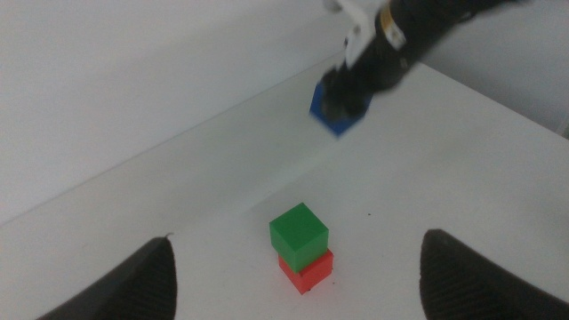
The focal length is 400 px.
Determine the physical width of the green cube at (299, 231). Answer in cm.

6.4 centimeters

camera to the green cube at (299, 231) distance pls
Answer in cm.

45.2 centimeters

